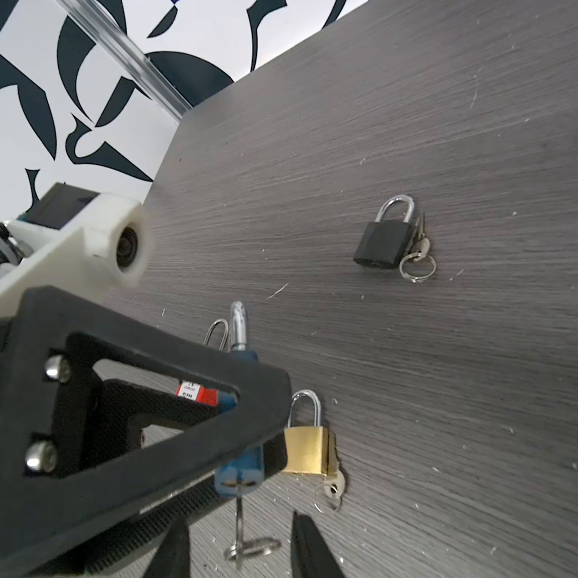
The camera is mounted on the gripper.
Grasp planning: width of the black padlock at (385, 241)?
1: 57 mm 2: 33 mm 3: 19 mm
2
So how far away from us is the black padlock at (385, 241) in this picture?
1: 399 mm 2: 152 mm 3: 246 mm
3
